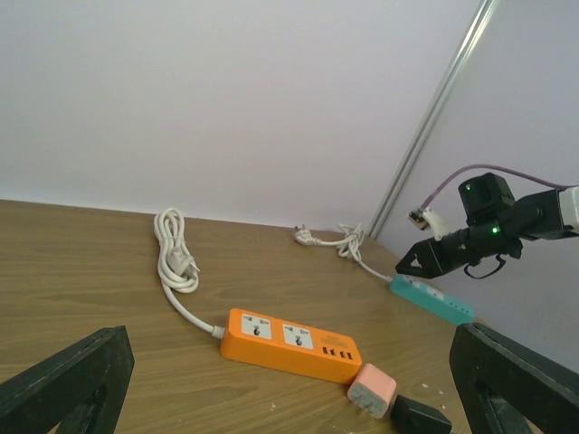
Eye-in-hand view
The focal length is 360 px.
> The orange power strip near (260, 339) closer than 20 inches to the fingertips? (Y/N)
Y.
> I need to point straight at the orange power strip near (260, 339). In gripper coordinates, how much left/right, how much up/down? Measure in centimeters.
3.0 centimeters left, 20.0 centimeters down.
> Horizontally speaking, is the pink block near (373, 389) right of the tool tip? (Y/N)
Y.
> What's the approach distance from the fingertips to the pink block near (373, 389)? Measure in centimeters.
18.9 centimeters.
